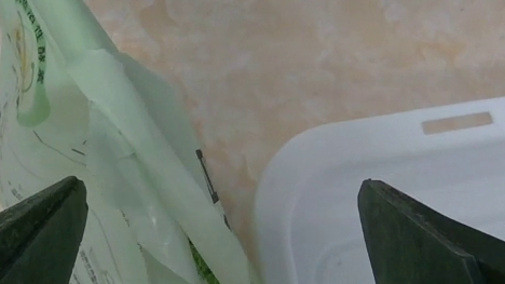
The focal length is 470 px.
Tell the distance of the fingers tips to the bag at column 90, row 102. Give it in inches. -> I'd put it at 2.2 inches.
